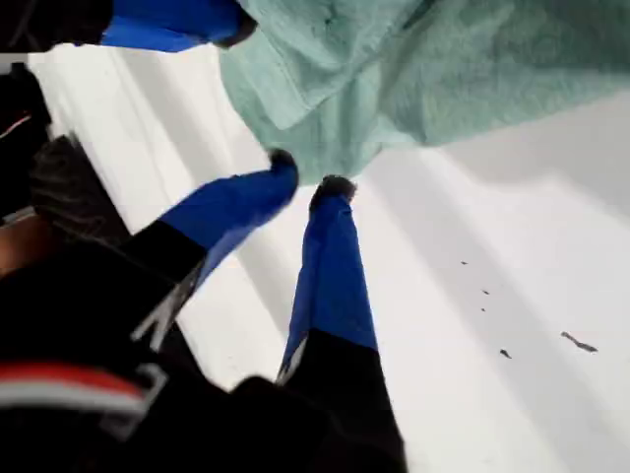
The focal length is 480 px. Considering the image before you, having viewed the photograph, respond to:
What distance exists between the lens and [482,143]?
16.0 cm
